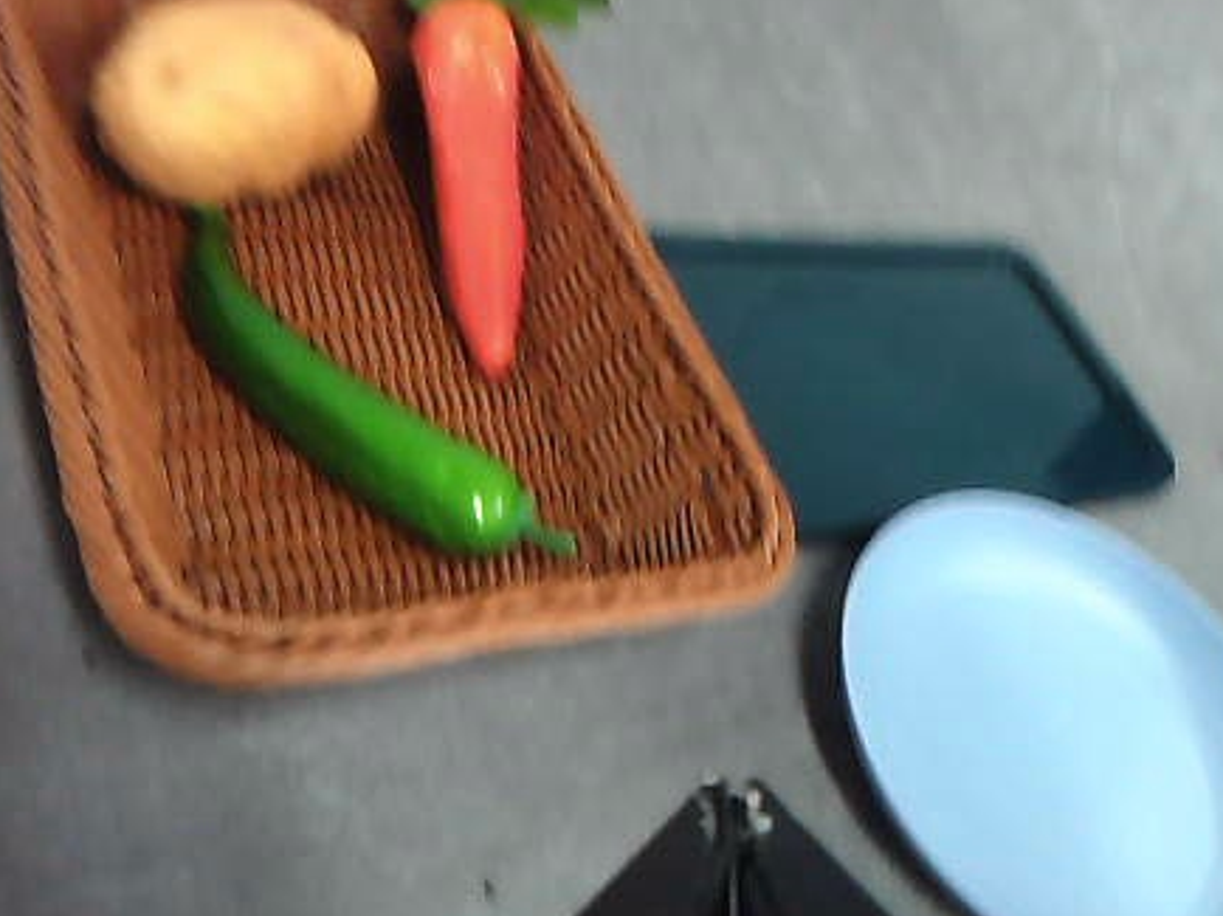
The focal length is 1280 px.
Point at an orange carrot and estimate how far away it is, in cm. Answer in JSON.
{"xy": [474, 173], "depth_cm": 44.8}
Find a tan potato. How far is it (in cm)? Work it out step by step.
Location: (232, 91)
Endpoints: (94, 118), (372, 69)
Size in the image = √((372 − 94)² + (118 − 69)²) = 282 px
Physical size ≈ 9.0 cm
Distance = focal length × physical size ÷ size in the image = 1280 × 9.0 ÷ 282 = 40.9 cm
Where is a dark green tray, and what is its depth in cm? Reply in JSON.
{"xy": [900, 370], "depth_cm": 55.3}
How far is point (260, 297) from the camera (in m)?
0.419
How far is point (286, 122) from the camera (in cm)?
41.3
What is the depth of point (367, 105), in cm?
44.7
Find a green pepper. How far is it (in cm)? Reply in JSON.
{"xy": [348, 418], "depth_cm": 36.9}
